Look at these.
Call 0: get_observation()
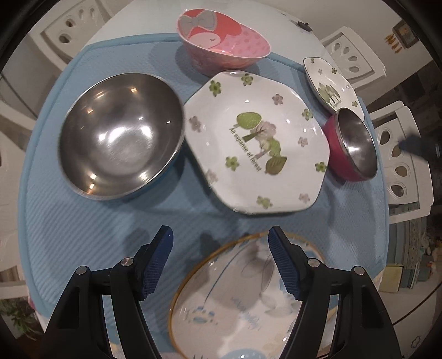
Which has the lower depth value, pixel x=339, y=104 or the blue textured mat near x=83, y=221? blue textured mat near x=83, y=221
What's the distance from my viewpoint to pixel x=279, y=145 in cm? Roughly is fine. 20
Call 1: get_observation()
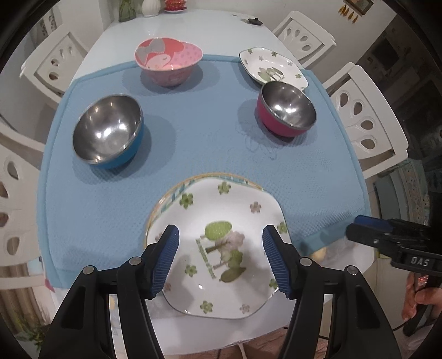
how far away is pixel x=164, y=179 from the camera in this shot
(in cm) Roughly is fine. 23
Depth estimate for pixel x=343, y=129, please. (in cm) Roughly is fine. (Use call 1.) 34
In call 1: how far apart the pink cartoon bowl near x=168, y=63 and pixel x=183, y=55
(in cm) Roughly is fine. 4
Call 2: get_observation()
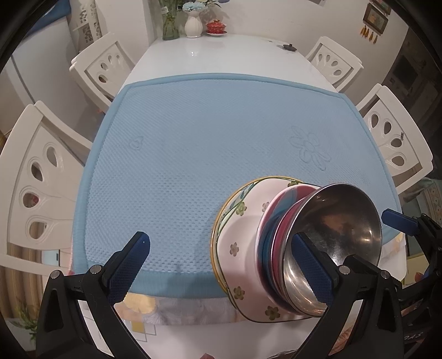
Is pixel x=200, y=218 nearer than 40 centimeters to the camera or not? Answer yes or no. Yes
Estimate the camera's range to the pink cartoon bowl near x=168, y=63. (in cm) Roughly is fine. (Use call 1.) 29
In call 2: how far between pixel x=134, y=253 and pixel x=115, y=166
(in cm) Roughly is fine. 22
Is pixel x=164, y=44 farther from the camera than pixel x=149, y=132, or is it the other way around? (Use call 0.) pixel x=164, y=44
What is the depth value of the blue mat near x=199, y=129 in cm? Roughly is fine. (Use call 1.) 26
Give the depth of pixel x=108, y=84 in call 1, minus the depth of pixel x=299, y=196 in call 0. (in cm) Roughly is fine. 8
